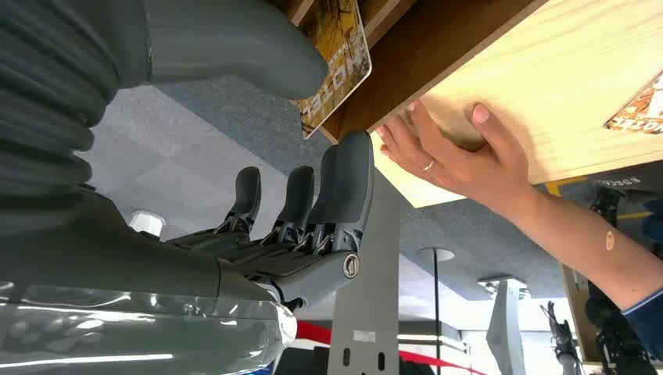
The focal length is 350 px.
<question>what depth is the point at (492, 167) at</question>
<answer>approximately 30.8 centimetres</answer>
